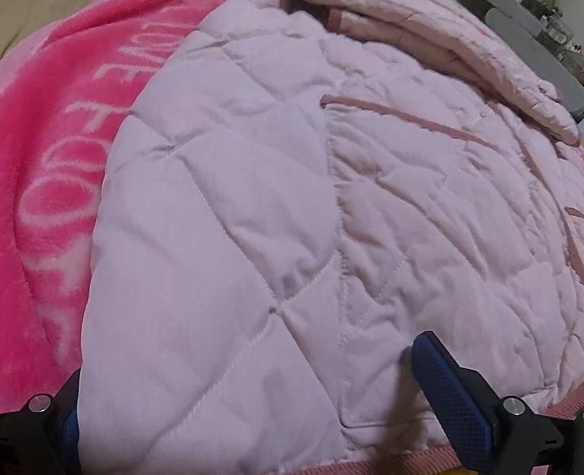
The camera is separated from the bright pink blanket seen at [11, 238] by 0.09 m.
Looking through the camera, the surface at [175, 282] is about 0.09 m away.
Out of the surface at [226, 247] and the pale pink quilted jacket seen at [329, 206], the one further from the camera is the pale pink quilted jacket seen at [329, 206].
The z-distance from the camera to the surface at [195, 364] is 0.08 m.
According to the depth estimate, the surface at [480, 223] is 0.14 m from the camera.
